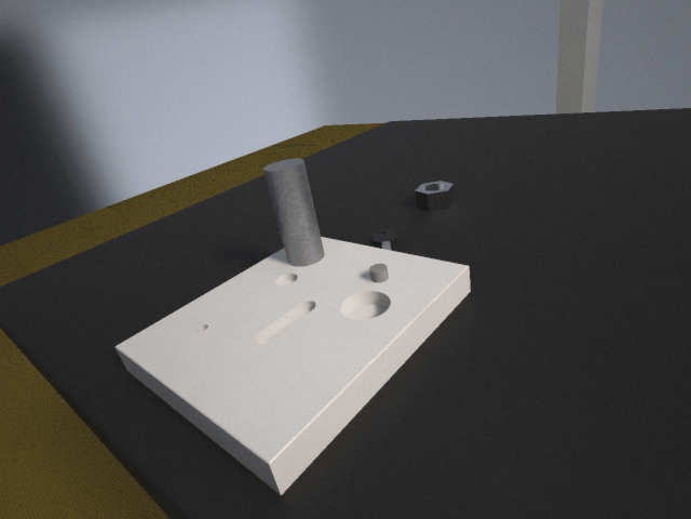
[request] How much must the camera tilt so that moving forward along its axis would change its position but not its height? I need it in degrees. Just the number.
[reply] 26
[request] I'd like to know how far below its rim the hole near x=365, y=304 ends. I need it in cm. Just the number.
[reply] 1
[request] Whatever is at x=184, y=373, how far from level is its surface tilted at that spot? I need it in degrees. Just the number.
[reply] 0
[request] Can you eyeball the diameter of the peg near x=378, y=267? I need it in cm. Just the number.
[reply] 1
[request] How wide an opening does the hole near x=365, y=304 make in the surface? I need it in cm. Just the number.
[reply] 3
